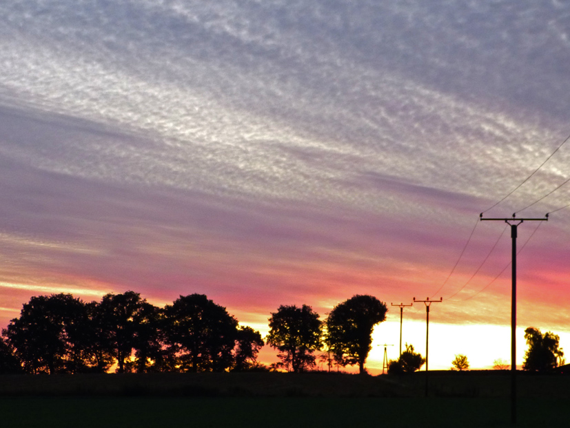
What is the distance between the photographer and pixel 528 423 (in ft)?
158

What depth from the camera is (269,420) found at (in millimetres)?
50290

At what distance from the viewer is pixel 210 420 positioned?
165 feet

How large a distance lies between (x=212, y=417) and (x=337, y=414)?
1058cm

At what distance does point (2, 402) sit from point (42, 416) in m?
22.8

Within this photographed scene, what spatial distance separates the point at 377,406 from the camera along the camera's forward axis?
68.1 metres

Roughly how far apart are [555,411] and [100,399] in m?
48.4

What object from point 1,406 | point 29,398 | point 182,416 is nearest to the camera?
point 182,416

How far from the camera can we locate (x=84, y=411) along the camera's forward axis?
59050 millimetres

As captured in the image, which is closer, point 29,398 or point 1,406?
point 1,406

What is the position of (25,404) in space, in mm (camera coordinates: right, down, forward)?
(-25724, 18849, 69845)

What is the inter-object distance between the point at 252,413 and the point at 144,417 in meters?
9.02

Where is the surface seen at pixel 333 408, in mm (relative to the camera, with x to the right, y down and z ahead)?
(4617, 18269, 65603)

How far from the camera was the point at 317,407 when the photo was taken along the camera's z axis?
66450mm

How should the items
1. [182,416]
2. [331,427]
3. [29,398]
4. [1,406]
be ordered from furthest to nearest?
[29,398], [1,406], [182,416], [331,427]

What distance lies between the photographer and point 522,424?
156 ft

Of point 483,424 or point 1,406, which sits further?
point 1,406

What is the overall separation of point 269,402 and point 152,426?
3104 centimetres

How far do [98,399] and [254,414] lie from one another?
96.4 feet

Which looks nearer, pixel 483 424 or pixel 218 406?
pixel 483 424

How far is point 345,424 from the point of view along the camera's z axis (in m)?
47.3

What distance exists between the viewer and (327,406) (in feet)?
222

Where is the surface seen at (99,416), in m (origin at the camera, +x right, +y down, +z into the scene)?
(-14.27, 15.57, 54.02)
